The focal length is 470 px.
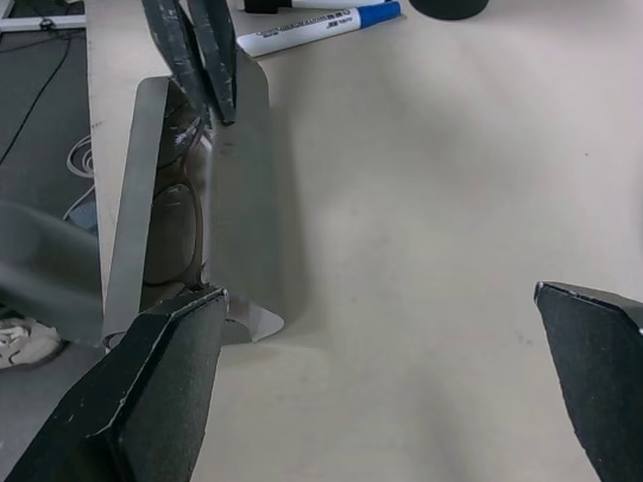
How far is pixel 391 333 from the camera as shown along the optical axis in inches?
7.73

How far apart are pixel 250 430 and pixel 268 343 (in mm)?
35

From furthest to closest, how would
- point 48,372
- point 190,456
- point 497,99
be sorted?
point 48,372
point 497,99
point 190,456

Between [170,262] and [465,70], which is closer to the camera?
[170,262]

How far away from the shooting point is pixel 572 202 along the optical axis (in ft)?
0.73

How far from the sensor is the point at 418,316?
7.84 inches

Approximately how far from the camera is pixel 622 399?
0.239 ft

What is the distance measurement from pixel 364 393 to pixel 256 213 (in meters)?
0.09

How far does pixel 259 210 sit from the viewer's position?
206 mm

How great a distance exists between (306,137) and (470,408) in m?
0.15

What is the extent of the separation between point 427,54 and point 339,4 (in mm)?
68

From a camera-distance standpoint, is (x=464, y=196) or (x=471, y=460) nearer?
(x=471, y=460)

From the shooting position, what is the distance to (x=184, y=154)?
205 mm

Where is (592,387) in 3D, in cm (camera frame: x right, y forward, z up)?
(4.8, 8.1, -2.6)

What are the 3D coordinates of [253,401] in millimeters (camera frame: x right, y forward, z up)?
(-26, 180, -62)

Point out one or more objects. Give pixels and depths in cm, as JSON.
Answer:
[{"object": "black cap", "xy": [265, 1], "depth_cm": 30.2}]

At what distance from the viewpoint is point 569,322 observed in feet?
0.29

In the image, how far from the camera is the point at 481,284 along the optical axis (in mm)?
205
